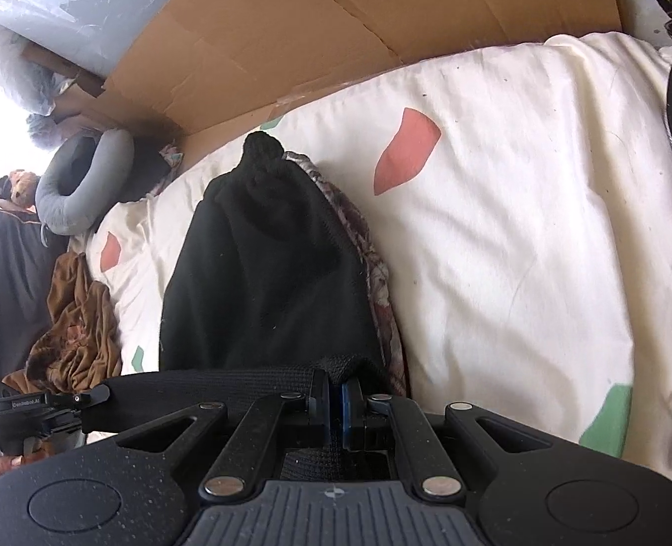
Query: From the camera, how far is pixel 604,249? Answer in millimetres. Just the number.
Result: 157
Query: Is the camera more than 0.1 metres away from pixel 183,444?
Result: No
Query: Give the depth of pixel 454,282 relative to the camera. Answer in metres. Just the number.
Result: 0.22
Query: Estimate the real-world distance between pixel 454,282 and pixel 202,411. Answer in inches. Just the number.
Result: 7
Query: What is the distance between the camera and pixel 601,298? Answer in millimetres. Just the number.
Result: 155
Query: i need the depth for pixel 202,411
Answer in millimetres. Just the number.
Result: 83
